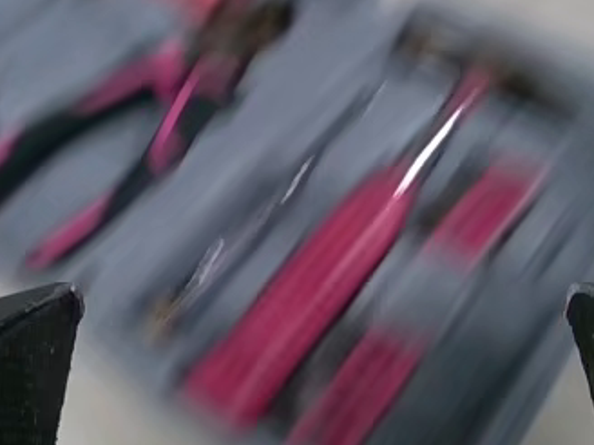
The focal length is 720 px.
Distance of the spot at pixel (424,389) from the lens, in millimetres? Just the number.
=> 204
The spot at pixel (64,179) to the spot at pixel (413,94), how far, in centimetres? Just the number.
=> 12.9
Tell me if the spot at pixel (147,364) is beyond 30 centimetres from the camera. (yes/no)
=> no
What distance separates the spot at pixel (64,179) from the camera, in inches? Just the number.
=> 9.4
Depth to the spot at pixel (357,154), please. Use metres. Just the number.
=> 0.249
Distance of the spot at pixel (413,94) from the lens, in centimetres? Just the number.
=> 26.8
